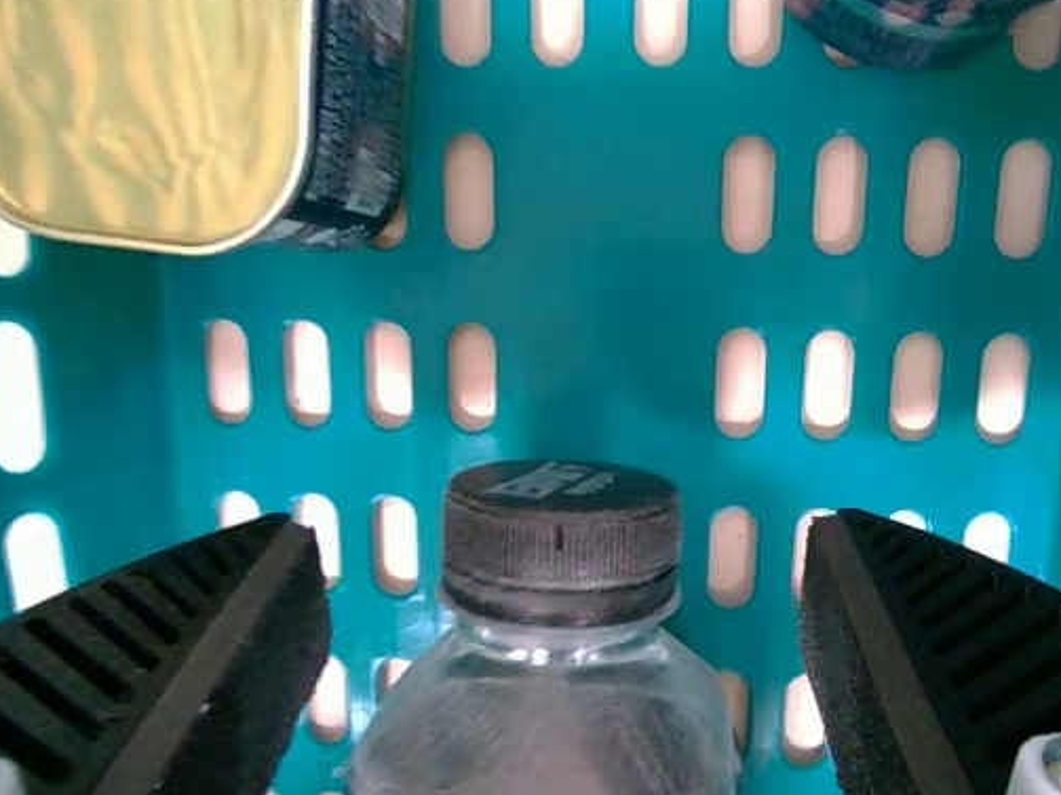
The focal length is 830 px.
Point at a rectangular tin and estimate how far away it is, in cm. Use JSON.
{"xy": [125, 98], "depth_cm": 11.8}
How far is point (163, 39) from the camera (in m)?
0.116
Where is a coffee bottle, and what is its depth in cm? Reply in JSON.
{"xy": [549, 779], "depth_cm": 11.9}
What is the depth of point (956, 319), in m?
0.166
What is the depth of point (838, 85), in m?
0.158
